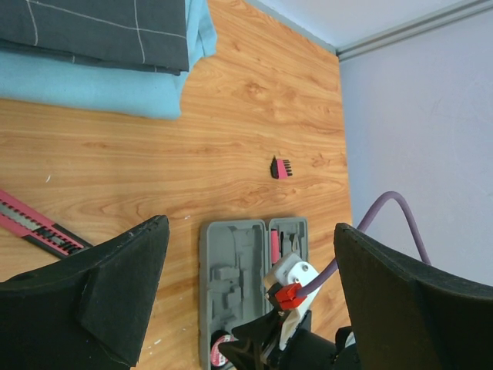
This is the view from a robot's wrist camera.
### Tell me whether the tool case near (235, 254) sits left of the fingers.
yep

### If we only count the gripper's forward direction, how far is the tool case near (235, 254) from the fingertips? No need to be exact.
0.13 m

